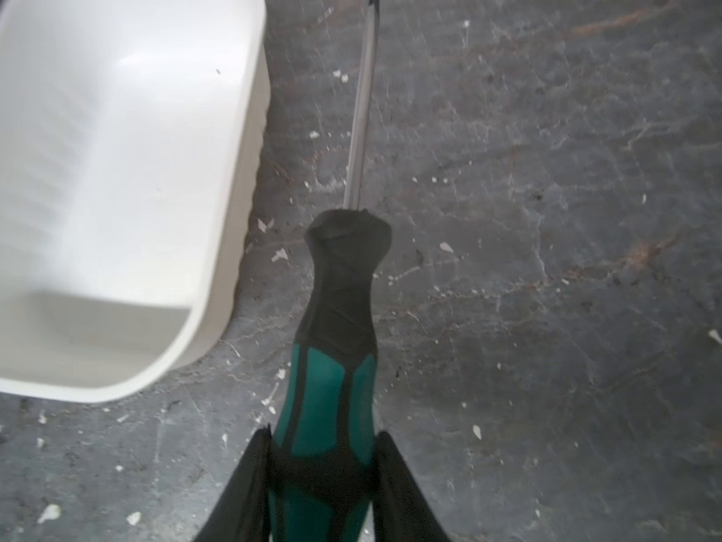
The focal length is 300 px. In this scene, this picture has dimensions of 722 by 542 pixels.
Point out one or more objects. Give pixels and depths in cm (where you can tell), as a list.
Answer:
- screwdriver (338, 290)
- bin (121, 140): 21.2 cm

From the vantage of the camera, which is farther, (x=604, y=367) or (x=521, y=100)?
(x=521, y=100)

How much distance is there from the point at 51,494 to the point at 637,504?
33.6 cm

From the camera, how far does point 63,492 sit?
6.46 inches

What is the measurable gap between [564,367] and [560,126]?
0.518 ft

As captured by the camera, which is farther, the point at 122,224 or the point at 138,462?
the point at 122,224

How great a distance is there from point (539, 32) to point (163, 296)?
1.104 ft

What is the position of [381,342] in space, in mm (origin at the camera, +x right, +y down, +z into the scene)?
(12, 42, 193)

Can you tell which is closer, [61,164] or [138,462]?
[138,462]

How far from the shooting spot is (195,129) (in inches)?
8.56

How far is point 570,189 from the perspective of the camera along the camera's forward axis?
0.222 m

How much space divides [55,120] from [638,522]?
42.6 centimetres

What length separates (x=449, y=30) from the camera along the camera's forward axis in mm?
250

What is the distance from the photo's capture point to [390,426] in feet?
0.600

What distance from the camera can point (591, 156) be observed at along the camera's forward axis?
0.751 ft

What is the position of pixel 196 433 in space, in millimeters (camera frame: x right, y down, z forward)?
(-101, 92, 176)

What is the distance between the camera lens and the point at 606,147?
0.758ft

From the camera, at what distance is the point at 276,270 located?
0.199m
